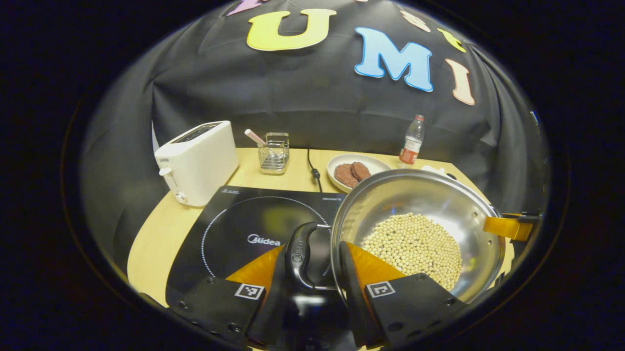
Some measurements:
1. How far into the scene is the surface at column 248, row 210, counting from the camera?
Approximately 25.4 centimeters.
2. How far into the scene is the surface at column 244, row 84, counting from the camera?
Approximately 42.7 centimeters.
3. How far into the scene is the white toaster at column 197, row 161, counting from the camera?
Approximately 27.9 centimeters.
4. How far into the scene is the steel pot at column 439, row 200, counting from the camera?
Approximately 21.0 centimeters.
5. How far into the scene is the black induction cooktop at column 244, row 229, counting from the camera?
Approximately 21.6 centimeters.
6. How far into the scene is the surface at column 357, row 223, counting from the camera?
Approximately 19.8 centimeters.
